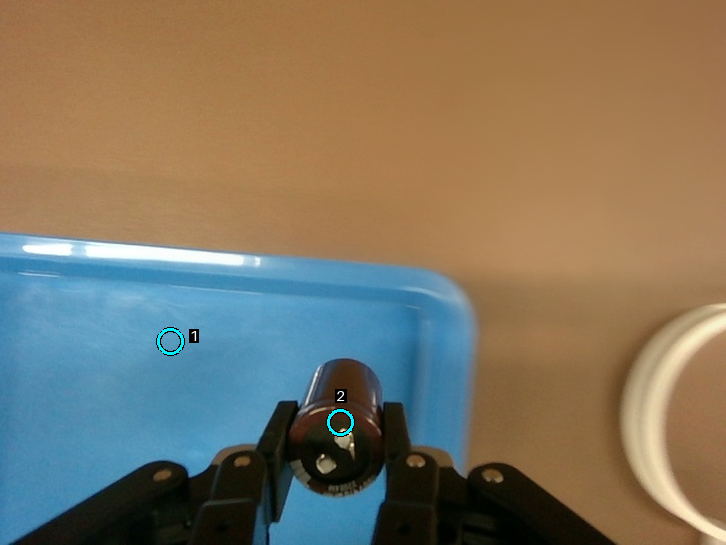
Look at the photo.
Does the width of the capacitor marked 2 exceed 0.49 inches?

Yes

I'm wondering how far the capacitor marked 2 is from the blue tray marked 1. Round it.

7 inches or so.

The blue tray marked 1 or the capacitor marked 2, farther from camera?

The more distant is the blue tray.

